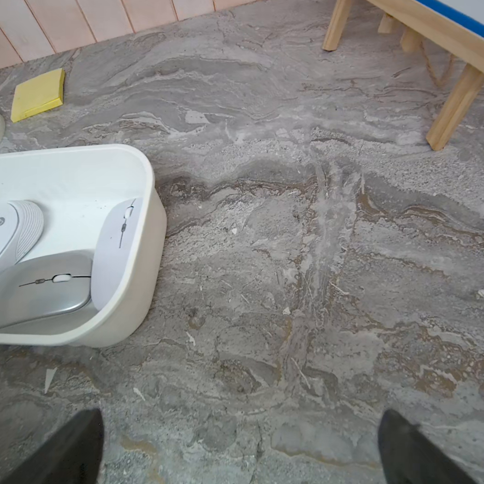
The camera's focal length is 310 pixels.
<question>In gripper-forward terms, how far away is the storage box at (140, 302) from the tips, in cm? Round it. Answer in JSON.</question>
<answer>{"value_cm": 14}</answer>
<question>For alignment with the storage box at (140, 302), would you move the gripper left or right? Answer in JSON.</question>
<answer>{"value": "left"}</answer>
